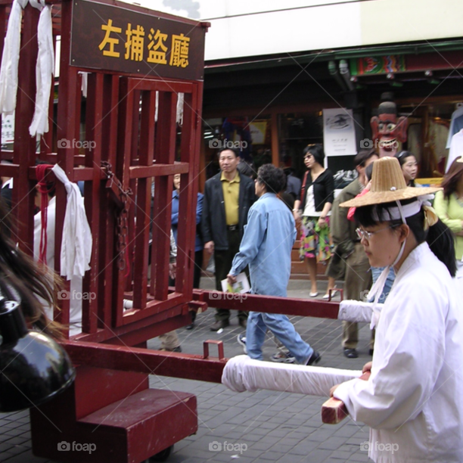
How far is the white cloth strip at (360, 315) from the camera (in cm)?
391.6
